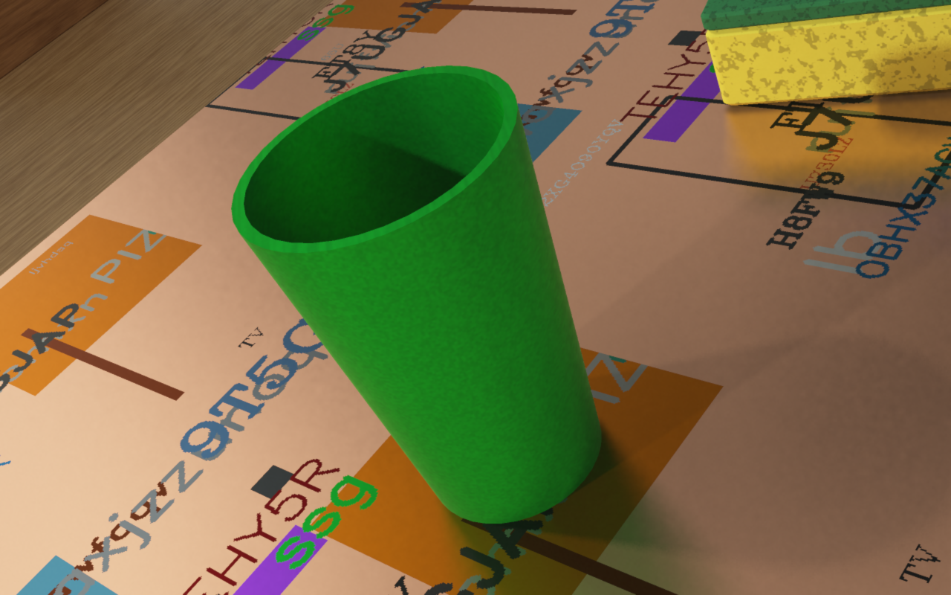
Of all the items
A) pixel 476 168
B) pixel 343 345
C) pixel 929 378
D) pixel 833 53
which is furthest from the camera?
pixel 833 53

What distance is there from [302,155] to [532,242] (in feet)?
0.205

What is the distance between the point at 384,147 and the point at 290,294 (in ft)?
0.172

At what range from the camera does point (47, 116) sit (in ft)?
9.753

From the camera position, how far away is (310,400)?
372 mm

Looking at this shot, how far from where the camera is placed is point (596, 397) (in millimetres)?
330

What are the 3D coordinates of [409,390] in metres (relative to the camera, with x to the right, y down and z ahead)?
(-0.015, 0.020, 0.274)

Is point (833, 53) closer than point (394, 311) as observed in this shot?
No

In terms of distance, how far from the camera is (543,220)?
0.274 metres

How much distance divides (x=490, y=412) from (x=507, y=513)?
3.7 cm

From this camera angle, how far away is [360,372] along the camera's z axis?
276 millimetres

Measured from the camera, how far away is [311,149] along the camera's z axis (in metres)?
0.293

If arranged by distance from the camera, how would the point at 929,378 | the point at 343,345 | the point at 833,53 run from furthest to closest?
the point at 833,53
the point at 929,378
the point at 343,345

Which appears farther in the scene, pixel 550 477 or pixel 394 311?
pixel 550 477

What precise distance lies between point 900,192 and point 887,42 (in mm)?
53

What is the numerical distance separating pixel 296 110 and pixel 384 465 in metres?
0.232

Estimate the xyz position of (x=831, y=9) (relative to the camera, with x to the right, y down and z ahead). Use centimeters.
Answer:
(10.7, -8.7, 37.3)

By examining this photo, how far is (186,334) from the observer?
424mm

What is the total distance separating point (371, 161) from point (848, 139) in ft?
0.524

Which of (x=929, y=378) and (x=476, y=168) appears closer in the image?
(x=476, y=168)

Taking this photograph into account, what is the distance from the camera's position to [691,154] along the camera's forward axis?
401mm

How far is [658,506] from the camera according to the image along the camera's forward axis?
0.295m

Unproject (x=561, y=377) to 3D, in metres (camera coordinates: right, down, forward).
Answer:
(0.020, 0.019, 0.289)
